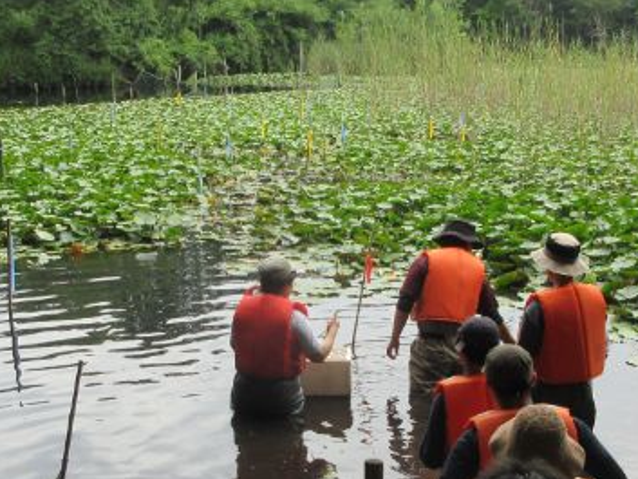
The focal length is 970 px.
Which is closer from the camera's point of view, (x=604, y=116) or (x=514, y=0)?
(x=604, y=116)

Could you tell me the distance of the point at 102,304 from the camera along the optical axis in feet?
33.9

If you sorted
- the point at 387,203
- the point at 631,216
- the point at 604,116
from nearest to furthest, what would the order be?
the point at 631,216 → the point at 387,203 → the point at 604,116

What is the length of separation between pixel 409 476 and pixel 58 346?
4074mm

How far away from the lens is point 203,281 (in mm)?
11298

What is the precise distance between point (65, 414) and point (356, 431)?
7.12 feet

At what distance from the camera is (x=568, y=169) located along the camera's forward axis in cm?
1591

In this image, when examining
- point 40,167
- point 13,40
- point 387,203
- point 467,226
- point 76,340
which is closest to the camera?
point 467,226

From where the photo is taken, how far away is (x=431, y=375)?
23.2ft

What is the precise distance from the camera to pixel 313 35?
2441 inches

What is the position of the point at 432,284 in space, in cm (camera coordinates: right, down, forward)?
(78, 31, 661)

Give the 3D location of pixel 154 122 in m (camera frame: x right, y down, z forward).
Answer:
(-4.41, -3.11, 26.09)

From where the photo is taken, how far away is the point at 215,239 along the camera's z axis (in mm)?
13395

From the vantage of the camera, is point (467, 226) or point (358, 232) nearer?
point (467, 226)

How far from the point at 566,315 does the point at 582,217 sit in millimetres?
6787

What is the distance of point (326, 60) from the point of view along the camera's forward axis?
32.8 metres

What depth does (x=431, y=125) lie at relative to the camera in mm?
20284

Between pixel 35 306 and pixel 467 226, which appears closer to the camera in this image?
pixel 467 226

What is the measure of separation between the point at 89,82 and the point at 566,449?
4838 cm

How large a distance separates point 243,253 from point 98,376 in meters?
4.70

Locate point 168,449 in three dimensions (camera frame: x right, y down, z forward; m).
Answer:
(-1.04, 1.45, 6.56)

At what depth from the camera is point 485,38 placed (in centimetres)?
2616

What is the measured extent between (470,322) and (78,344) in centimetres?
544
